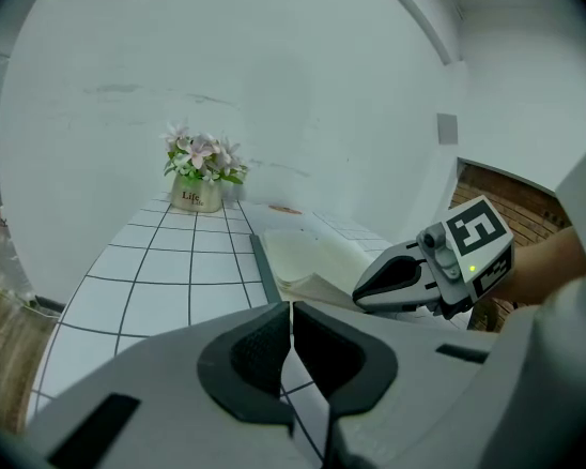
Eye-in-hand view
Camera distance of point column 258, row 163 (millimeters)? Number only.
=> 505
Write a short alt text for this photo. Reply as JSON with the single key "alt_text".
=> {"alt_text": "Wide-angle view past black gripper jaws of a white tiled table with a pot of flowers, while a second gripper reaches towards a pale, flat, paper-like item."}
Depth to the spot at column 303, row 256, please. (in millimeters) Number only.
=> 323
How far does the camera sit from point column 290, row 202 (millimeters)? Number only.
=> 621
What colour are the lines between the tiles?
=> Black
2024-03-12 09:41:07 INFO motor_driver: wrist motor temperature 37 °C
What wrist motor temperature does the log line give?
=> The log line gives a wrist motor temperature of 37 °C.
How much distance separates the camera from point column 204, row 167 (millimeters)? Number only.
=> 294
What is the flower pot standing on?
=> A tiled table
